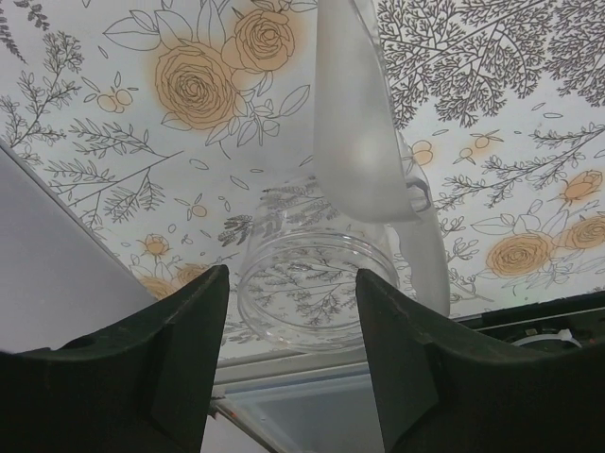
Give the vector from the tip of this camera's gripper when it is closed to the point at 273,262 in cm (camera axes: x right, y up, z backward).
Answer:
(-1.3, -0.5, -10.6)

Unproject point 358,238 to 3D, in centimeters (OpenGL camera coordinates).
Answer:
(4.0, -0.5, -23.5)

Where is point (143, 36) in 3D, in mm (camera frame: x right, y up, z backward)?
(-69, 88, -166)

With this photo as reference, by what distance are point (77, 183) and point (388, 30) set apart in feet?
0.632

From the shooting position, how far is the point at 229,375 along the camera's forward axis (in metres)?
0.364

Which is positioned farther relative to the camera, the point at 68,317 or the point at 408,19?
the point at 68,317

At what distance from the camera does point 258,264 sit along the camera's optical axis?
0.257 metres

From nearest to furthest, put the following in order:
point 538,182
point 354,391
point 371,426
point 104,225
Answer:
point 538,182 < point 104,225 < point 354,391 < point 371,426

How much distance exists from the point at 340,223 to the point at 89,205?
0.159 m

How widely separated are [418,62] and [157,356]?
0.528 ft

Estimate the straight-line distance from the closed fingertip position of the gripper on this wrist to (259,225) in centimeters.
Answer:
9.0

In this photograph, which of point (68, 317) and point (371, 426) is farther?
point (371, 426)

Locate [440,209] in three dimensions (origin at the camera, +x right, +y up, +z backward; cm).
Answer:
(8.7, 1.2, -22.0)

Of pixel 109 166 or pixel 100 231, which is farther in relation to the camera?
pixel 100 231

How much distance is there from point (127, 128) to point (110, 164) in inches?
1.12

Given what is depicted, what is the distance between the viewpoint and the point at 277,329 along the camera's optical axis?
0.307 meters

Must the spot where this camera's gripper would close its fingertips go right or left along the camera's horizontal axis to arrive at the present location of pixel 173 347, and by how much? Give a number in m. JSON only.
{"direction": "left", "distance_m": 0.026}

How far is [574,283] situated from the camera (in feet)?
0.829

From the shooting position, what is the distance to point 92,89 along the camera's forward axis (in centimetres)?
18.4

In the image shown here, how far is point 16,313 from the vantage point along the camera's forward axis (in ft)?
0.753

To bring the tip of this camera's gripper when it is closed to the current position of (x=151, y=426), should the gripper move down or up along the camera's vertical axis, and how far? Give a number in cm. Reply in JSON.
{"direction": "down", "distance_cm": 2.1}

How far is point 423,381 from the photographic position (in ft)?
0.236

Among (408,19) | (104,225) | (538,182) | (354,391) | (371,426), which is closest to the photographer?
(408,19)

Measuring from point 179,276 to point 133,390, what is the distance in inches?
8.56

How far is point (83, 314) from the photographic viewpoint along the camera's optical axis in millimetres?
272

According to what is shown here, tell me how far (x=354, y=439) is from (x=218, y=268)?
404mm

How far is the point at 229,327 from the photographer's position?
30.9 cm
